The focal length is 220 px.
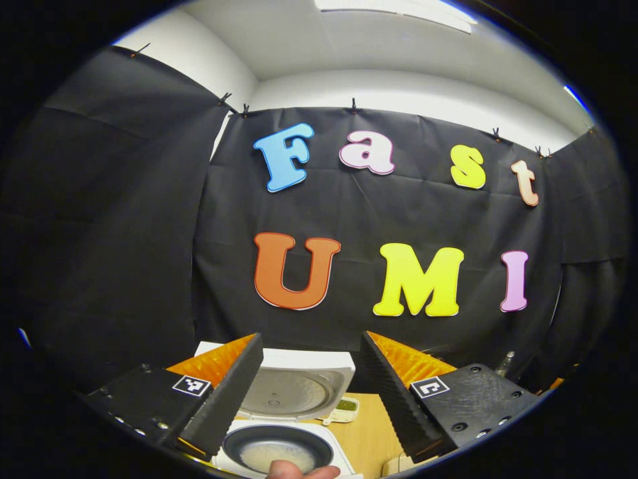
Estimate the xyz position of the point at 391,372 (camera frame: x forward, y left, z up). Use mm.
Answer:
(85, -37, -78)

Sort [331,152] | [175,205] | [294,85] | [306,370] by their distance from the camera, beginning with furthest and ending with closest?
[294,85] → [331,152] → [175,205] → [306,370]

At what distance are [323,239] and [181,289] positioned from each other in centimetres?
57.9

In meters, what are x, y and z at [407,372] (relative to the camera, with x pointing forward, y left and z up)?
(0.082, -0.046, -0.078)

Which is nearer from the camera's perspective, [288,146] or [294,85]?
[288,146]

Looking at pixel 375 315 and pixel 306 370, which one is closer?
pixel 306 370

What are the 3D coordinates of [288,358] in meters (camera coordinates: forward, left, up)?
(0.236, 0.040, -0.177)

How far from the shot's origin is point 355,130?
0.777 metres

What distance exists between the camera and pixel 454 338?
586 mm

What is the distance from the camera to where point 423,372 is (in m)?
0.079

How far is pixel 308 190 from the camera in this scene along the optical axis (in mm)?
768

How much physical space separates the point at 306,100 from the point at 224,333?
4.922ft

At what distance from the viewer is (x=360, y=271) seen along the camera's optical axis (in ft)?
2.285

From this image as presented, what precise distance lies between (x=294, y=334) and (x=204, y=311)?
0.378m

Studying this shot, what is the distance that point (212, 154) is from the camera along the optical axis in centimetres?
79.9

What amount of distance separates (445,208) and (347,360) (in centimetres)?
68.2

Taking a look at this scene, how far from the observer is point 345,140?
781 mm

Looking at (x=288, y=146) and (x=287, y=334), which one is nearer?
(x=287, y=334)

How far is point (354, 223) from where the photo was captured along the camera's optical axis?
2.392 feet

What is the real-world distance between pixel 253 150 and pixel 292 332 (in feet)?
2.768

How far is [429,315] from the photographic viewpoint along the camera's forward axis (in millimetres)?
631

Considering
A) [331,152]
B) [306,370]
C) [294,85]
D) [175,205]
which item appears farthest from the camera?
[294,85]

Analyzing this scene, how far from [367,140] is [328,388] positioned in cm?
90.2
